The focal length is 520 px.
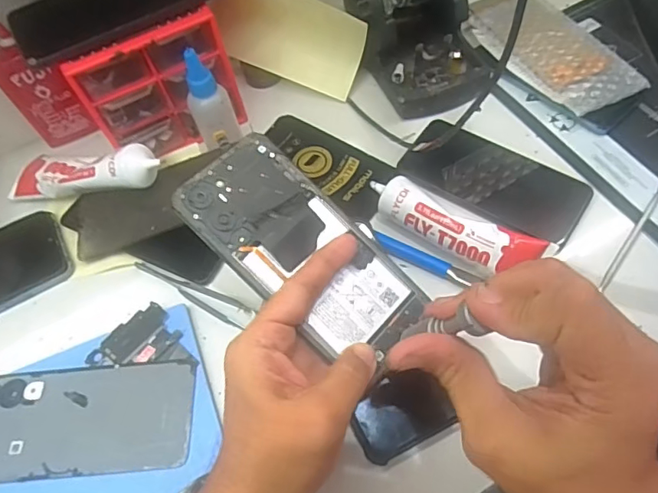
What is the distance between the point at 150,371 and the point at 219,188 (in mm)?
151

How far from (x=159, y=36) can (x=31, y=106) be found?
0.153 metres

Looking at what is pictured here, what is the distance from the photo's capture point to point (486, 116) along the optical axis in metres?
0.492

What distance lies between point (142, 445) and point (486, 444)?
0.801ft

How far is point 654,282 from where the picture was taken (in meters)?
0.391

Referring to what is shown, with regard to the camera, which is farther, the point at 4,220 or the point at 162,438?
the point at 4,220

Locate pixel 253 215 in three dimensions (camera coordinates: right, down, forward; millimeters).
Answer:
(-46, -19, 322)

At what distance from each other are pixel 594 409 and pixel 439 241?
221 millimetres

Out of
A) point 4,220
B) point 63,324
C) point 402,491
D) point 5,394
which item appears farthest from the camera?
point 4,220

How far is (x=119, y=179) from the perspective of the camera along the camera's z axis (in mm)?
431

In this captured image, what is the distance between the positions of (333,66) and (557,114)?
22.4 centimetres

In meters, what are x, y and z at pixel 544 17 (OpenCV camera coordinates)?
(0.222, -0.235, 0.520)

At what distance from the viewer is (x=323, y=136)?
503mm

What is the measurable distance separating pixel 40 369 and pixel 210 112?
238 mm

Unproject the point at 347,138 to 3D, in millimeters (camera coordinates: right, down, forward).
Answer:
(18, -103, 496)

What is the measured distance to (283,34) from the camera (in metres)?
0.508

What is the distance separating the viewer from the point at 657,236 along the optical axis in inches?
16.02

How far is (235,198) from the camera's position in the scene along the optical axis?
0.324 metres

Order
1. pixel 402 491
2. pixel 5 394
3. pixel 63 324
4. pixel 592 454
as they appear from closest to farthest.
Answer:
pixel 592 454 < pixel 402 491 < pixel 5 394 < pixel 63 324

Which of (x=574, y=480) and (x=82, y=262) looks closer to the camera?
(x=574, y=480)

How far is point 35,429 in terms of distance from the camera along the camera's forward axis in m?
0.369

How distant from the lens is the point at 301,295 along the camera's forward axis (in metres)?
0.294

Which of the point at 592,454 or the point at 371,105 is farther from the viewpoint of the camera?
the point at 371,105
